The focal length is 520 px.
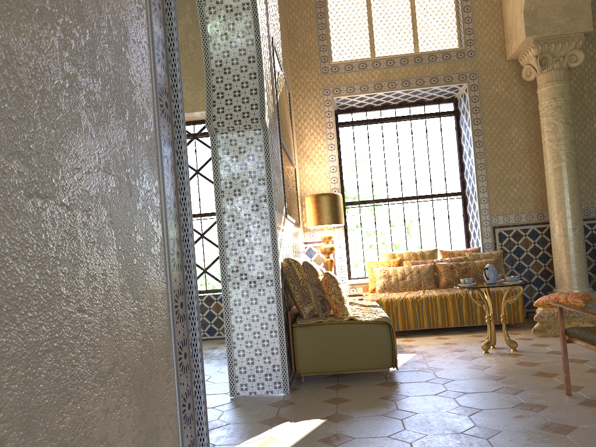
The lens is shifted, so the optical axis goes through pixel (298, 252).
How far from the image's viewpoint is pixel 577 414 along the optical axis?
4495 millimetres

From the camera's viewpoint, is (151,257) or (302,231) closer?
(151,257)

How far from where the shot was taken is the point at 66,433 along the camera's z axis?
1.38 meters

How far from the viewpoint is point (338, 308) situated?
6.42 meters

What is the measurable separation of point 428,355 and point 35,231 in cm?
698

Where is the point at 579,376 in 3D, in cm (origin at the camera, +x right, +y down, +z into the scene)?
(313, 138, 571)

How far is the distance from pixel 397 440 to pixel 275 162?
3.88m

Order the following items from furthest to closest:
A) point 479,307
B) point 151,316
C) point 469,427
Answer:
point 479,307 → point 469,427 → point 151,316

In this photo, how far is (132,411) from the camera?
1800 mm

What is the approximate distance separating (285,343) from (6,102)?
496 cm

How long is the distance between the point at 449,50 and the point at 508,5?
136 cm

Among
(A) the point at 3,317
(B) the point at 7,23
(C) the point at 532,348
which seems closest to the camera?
(A) the point at 3,317

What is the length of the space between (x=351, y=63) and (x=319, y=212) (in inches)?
138

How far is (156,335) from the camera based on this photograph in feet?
6.83

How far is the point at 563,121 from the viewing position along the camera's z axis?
31.8 ft

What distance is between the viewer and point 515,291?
30.7 ft

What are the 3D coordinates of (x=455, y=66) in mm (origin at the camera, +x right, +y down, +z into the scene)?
(3291, -3881, 10773)

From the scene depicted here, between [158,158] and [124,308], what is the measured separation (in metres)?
0.77

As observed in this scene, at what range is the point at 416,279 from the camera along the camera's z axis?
9.99 m

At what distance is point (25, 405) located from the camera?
1.22m

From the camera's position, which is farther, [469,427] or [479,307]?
[479,307]

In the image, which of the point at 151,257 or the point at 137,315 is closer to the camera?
the point at 137,315

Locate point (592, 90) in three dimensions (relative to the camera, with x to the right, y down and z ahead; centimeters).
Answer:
(603, -331, 1054)
